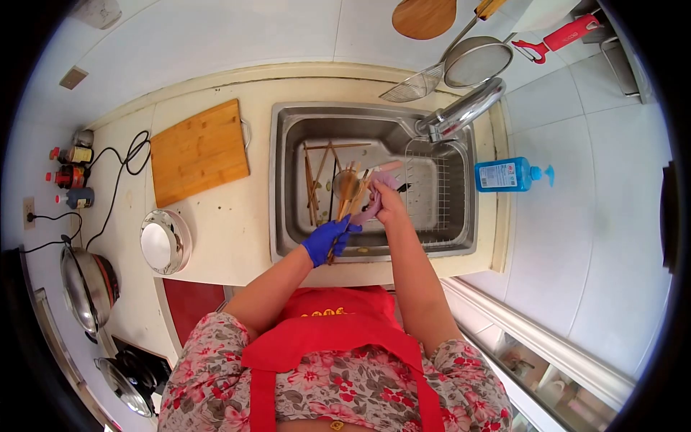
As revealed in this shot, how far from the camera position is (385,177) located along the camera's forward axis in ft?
1.750

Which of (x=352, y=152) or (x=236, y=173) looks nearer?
(x=236, y=173)

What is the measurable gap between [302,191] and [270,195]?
201 millimetres

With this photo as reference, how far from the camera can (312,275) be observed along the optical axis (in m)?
0.604

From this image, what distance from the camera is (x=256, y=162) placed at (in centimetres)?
53.2

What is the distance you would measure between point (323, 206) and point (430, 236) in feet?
1.201

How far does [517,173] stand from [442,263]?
0.349 m

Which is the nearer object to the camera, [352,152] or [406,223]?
[406,223]

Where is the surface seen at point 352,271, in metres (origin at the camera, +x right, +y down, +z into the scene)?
(0.035, 0.142, 0.584)

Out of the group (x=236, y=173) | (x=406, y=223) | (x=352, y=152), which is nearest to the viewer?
(x=406, y=223)

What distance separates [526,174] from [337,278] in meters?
0.595

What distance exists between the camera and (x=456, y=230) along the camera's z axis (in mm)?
652

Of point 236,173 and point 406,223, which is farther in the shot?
point 236,173

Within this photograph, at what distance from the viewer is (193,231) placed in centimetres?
52.7

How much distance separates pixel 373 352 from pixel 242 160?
52.0 cm

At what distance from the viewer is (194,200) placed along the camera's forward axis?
52.5cm

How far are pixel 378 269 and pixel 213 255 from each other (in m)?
0.456

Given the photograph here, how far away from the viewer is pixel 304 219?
73.7cm

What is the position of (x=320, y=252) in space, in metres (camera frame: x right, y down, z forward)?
(-0.040, 0.070, 0.450)

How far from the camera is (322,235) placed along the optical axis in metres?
0.467

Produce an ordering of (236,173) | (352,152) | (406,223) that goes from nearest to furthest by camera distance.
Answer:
1. (406,223)
2. (236,173)
3. (352,152)

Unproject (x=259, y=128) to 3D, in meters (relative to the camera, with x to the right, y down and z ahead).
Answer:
(-0.212, -0.236, 0.526)

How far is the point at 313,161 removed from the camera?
74.3 centimetres
